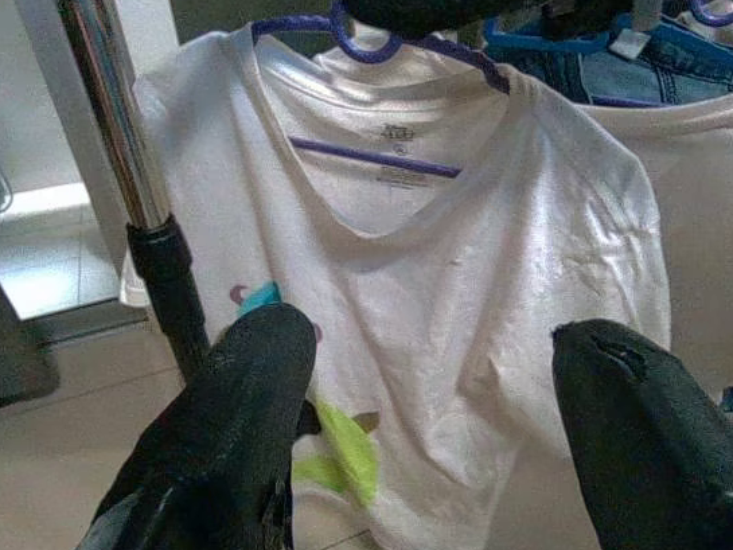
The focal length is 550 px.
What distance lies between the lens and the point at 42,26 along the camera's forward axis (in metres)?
1.006

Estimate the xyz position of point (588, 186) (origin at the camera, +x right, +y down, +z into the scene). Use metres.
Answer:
(0.144, -0.058, 0.350)

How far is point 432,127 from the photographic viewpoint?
1.248 feet

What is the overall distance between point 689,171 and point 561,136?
3.39 inches

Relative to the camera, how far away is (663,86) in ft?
1.450

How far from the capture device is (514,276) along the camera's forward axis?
376 mm

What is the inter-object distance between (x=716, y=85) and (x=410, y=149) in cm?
26.2

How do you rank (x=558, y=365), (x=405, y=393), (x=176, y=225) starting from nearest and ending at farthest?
(x=558, y=365) < (x=176, y=225) < (x=405, y=393)

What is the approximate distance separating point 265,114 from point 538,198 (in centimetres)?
18.4

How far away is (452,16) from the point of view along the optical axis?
221 mm

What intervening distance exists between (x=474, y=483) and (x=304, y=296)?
0.226 m

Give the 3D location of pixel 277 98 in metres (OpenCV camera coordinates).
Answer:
(-0.058, -0.116, 0.362)

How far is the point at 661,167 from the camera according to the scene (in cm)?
34.4

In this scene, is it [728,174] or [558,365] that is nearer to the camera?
[558,365]

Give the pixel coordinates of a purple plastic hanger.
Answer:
(382,50)

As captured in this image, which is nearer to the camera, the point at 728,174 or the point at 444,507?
the point at 728,174

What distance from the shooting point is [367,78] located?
1.280ft

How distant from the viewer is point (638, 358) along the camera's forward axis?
0.252 feet
